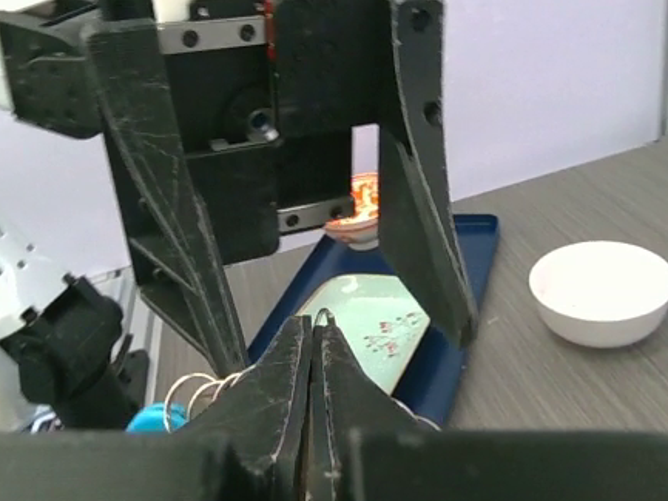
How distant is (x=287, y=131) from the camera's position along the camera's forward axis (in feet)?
0.734

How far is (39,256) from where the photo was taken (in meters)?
0.477

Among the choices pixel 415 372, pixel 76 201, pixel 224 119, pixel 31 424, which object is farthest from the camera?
pixel 76 201

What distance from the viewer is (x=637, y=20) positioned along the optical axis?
773 mm

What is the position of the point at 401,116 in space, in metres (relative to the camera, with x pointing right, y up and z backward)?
(0.024, 0.047, -0.212)

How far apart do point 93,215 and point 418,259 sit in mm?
664

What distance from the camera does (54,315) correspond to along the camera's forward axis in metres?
0.471

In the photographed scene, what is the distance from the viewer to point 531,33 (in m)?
0.757

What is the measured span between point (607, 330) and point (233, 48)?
37.8 cm

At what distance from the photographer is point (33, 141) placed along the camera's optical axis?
72.3 centimetres

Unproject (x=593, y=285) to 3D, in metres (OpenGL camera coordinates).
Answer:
(0.231, -0.032, -0.542)

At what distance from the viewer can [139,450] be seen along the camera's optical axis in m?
0.033

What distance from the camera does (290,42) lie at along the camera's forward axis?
0.209 metres

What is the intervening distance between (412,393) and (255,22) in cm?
36.8

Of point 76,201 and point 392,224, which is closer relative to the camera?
point 392,224

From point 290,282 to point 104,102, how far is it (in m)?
0.502

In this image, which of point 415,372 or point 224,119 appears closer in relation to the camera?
point 224,119

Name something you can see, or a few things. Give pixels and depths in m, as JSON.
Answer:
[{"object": "white bowl", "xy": [600, 292], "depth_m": 0.538}]
